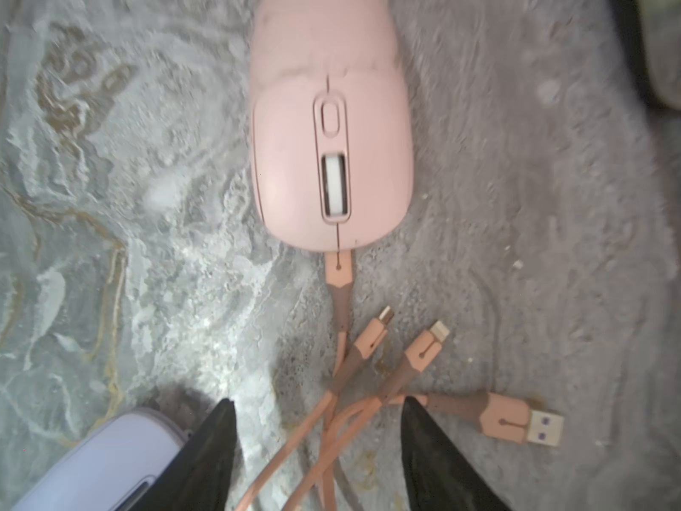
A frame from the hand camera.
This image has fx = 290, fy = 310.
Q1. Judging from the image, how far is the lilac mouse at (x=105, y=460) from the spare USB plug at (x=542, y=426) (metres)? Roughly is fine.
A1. 0.16 m.

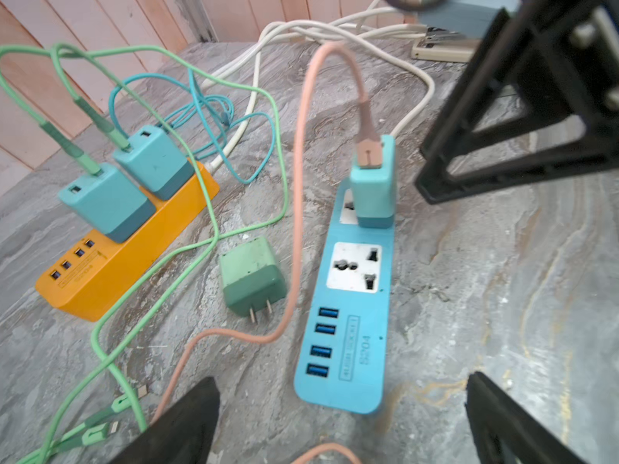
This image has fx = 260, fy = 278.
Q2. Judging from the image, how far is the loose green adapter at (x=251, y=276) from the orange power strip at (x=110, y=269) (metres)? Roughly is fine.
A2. 0.12 m.

